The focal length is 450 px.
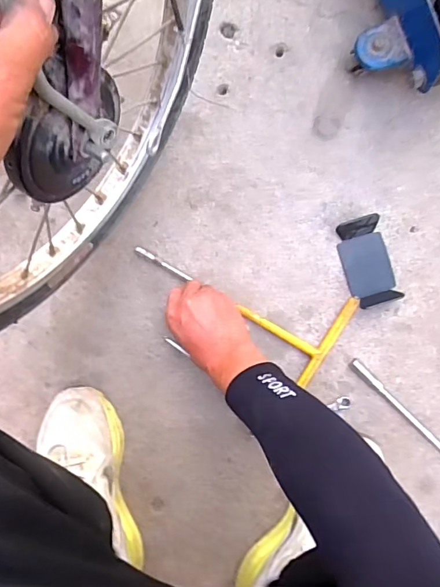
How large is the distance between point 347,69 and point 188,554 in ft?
2.226

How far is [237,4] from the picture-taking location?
594 mm

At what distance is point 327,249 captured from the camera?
1.933 feet

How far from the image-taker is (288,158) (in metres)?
0.596

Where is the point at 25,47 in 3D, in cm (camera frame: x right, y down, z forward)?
(-8.8, -11.2, 20.3)

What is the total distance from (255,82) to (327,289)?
0.292 m

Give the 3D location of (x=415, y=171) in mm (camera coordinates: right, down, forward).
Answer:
(254, -158, 579)

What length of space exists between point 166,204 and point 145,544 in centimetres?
46.1

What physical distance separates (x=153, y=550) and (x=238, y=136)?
1.871 feet

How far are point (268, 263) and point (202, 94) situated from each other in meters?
0.244

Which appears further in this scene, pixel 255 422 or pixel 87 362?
pixel 87 362

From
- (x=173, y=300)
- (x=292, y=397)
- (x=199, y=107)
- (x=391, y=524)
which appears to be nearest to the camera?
(x=391, y=524)

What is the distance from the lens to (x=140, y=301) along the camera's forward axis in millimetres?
609

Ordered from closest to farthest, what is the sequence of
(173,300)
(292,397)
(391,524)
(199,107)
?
(391,524) → (292,397) → (173,300) → (199,107)

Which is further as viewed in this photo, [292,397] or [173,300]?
[173,300]

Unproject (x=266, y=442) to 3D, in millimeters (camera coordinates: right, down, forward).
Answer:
(41, 130, 391)

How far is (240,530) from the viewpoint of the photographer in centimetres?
60.7

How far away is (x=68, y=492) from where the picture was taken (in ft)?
1.464

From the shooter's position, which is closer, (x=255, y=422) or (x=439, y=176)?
(x=255, y=422)

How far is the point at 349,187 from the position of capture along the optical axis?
0.587m

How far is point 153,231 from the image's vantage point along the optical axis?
60.6 centimetres

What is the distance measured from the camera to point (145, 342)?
0.609m

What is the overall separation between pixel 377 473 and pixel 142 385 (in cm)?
35.6
